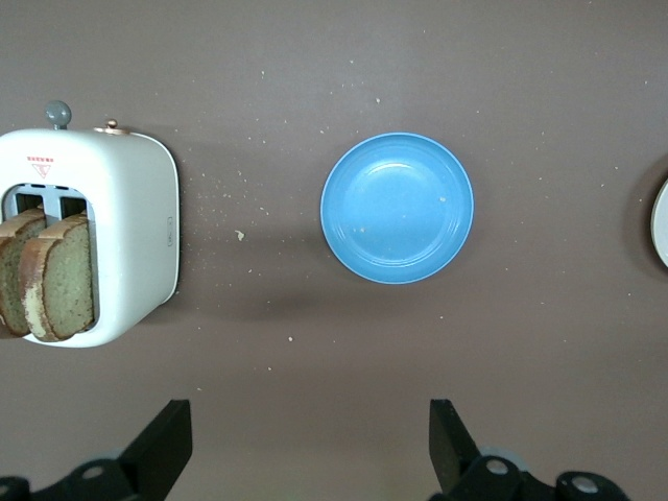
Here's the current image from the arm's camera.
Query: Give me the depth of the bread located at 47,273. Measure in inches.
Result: Its depth is about 13.2 in.
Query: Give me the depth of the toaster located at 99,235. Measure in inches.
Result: Its depth is about 15.3 in.
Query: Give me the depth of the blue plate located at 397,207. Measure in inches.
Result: Its depth is about 21.3 in.
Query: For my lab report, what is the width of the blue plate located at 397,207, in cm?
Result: Looks like 19.9 cm.
